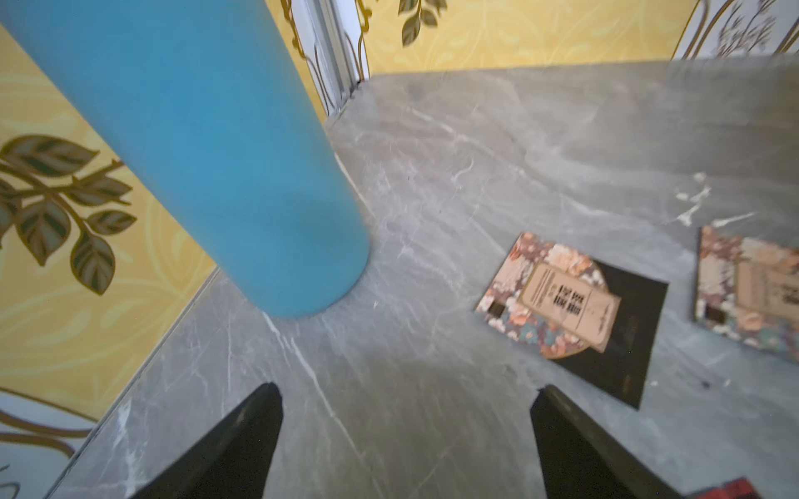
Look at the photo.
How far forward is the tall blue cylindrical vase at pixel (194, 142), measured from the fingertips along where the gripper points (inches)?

1.9 inches

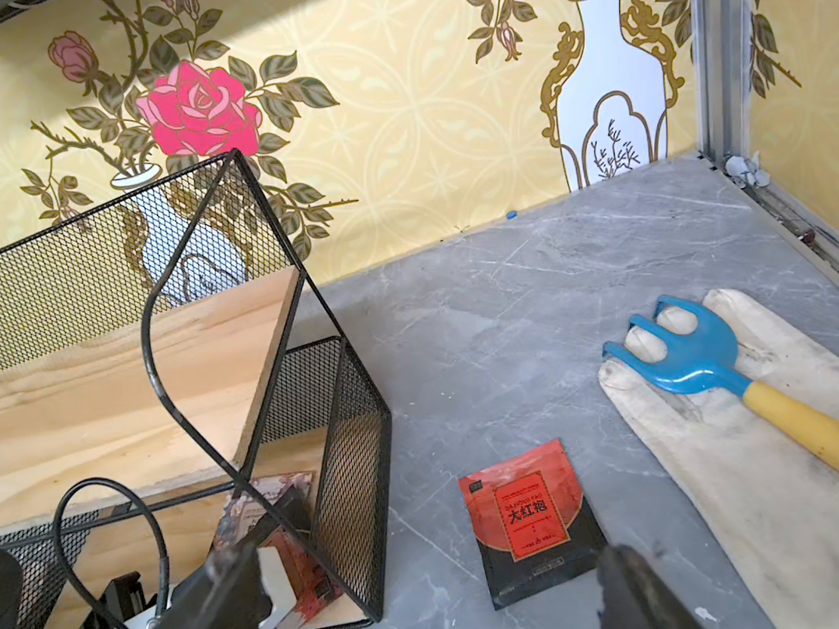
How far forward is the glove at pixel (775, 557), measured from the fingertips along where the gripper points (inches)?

5.0 inches

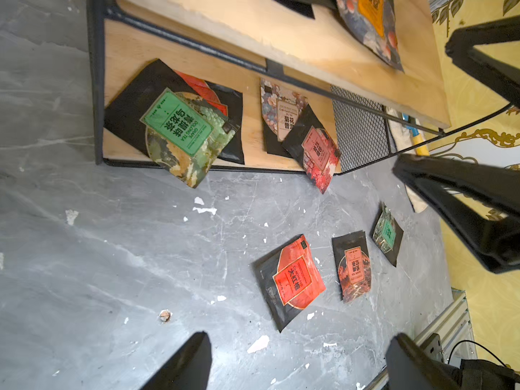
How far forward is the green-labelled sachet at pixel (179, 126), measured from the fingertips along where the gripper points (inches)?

6.3 inches

